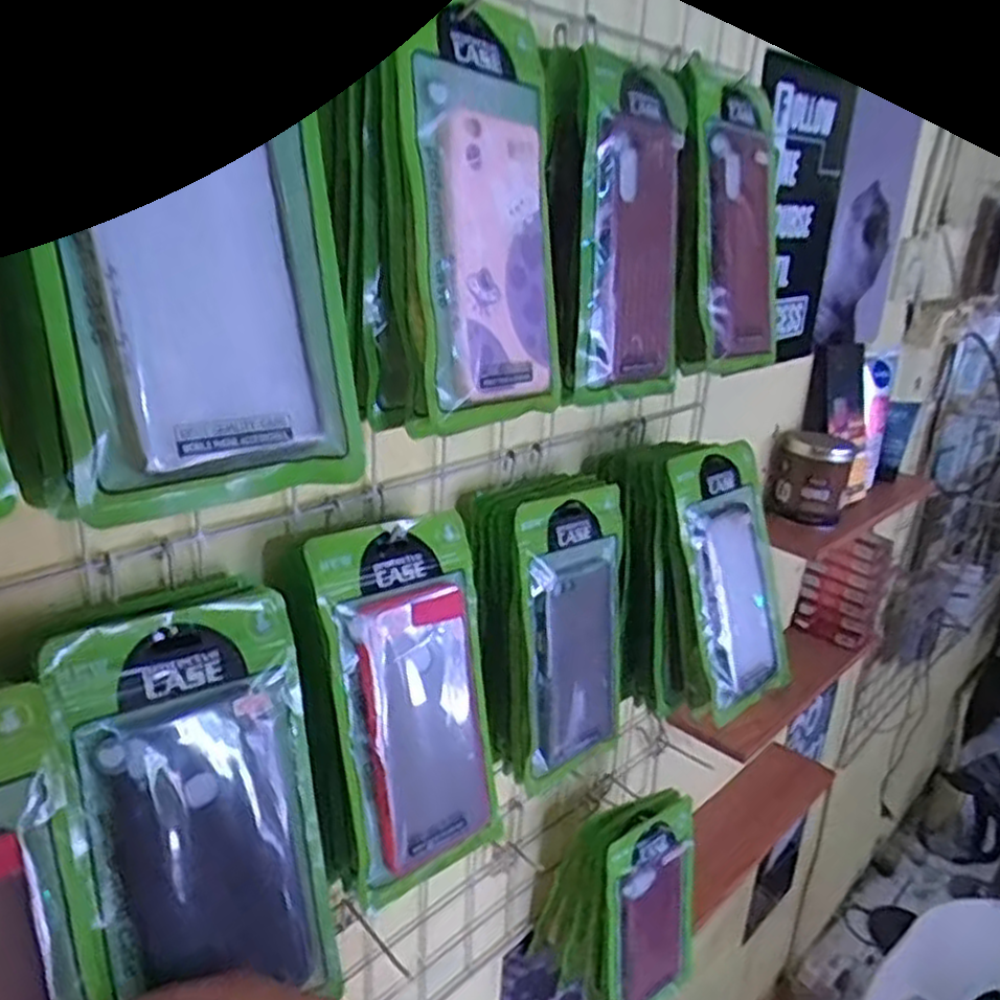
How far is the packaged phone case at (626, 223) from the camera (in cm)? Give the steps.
Edge pixels: (629, 60), (619, 400)
True size ≈ 21.8 cm
Size in pixels = √((629 - 619)² + (400 - 60)²) = 340 px
Focal length ≈ 820 px
Depth = focal length × true size / size in pixels = 820 × 21.8 / 340 = 52.6 cm
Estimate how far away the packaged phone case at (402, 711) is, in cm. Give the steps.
Edge pixels: (373, 525), (412, 887)
True size ≈ 21.5 cm
Size in pixels = √((412 - 373)² + (887 - 525)²) = 364 px
Depth = focal length × true size / size in pixels = 820 × 21.5 / 364 = 48.4 cm
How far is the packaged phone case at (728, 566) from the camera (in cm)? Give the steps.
Edge pixels: (710, 443), (740, 714)
True size ≈ 22.0 cm
Size in pixels = √((740 - 710)² + (714 - 443)²) = 273 px
Depth = focal length × true size / size in pixels = 820 × 22.0 / 273 = 66.1 cm
